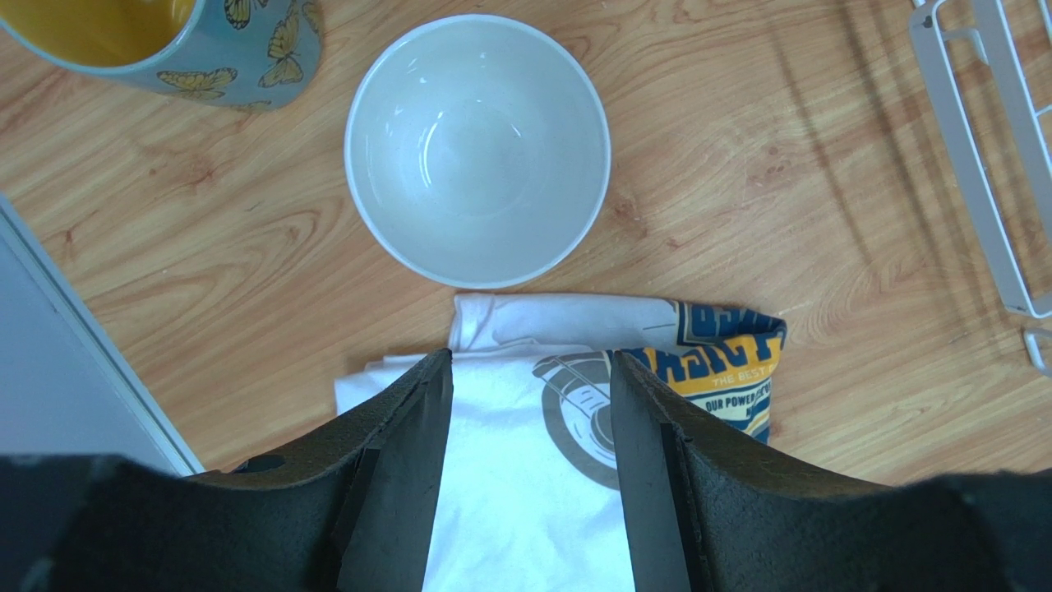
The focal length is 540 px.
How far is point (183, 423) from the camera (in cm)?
34.6
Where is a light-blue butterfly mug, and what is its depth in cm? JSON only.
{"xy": [186, 43], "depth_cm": 19.3}
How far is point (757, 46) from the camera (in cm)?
29.9
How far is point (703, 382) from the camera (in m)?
0.296
